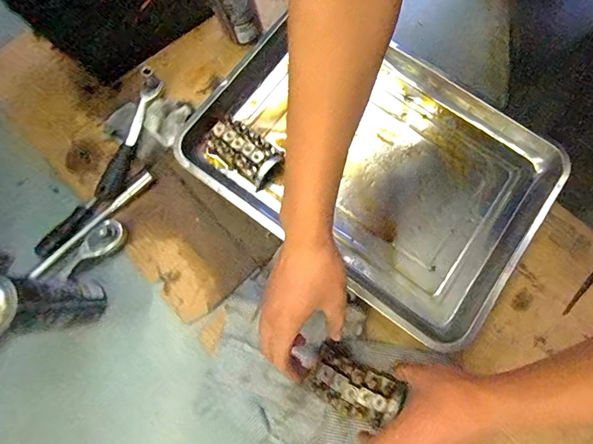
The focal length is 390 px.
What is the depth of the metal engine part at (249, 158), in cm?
59.1
